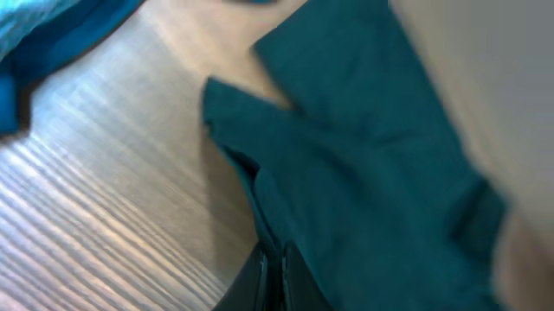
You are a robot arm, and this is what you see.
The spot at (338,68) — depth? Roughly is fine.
Roughly 0.36 m from the viewpoint.

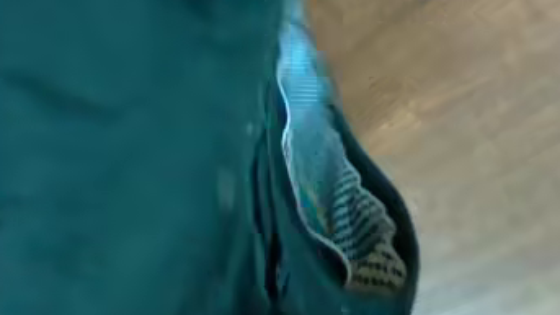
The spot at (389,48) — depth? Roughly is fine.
Roughly 0.26 m from the viewpoint.

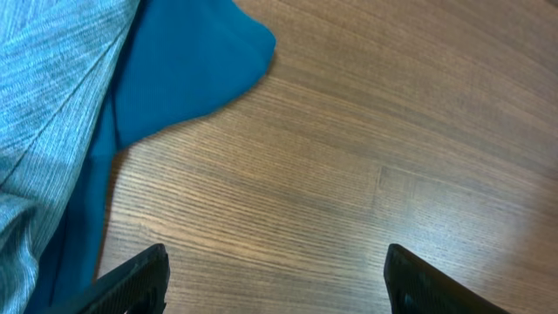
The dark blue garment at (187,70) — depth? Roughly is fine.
Roughly 0.19 m from the viewpoint.

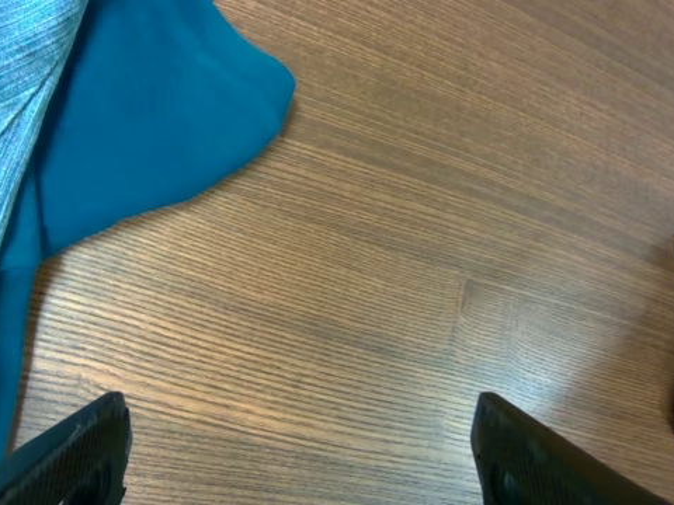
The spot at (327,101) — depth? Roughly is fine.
Roughly 0.24 m from the viewpoint.

